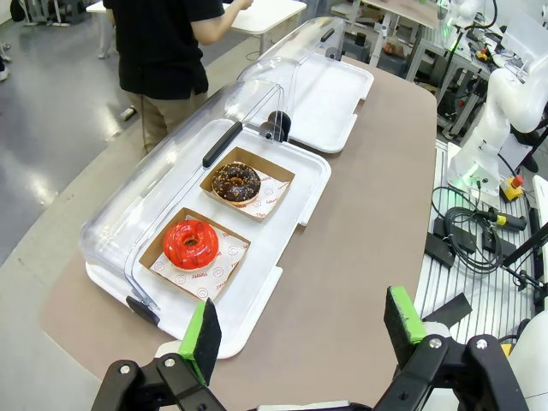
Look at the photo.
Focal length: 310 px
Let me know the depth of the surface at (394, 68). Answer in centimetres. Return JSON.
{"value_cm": 244.4}

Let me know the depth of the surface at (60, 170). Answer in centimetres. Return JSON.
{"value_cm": 164.2}

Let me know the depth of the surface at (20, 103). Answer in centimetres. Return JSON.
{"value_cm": 197.5}

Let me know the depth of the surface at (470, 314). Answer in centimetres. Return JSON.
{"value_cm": 66.4}

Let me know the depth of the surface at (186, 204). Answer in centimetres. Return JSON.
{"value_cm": 56.0}

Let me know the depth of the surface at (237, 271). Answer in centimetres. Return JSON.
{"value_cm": 50.5}

